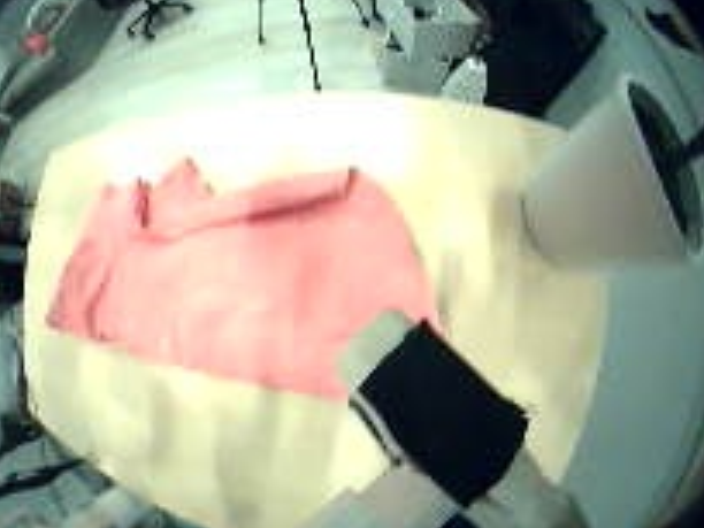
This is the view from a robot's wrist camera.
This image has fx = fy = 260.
1. i need the depth for point (370, 112)
(Unit: centimetres) Just the number.
35.1
2. Okay, how far behind point (91, 160) does point (232, 63) sit (centimetres)? Just the number.
89.7
3. how about point (243, 398), is it farther than 70 centimetres from the camera
Yes or no?
No
